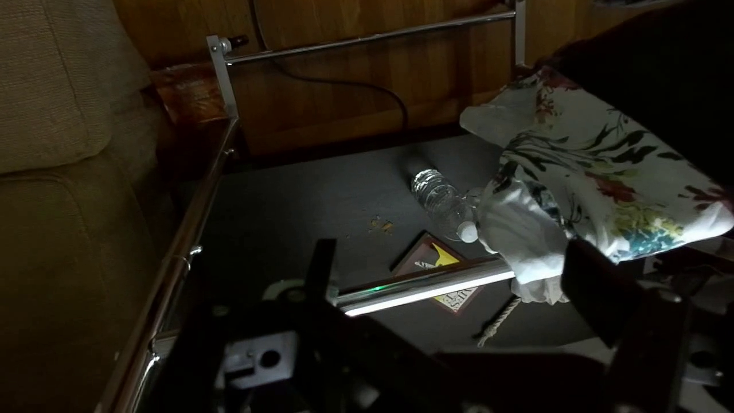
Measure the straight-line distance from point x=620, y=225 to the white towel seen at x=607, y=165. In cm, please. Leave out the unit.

9.4

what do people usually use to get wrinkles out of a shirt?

A clothes iron

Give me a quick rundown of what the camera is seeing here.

A metal-framed piece of furniture with a dark flat surface sits beside a brown upholstered seat, with wood behind it. A clear plastic bottle, a small card or booklet with a yellow patch, and some crumbs are on the dark surface. A white floral cloth hangs in from the right, and black gripper parts show along the bottom.

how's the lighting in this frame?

Dim, with deep shadows

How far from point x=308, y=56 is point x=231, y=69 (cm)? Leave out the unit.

18.6

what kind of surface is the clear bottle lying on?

It's on a flat, dark grey surface framed by shiny metal bars.

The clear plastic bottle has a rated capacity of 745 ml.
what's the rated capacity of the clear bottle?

745 ml

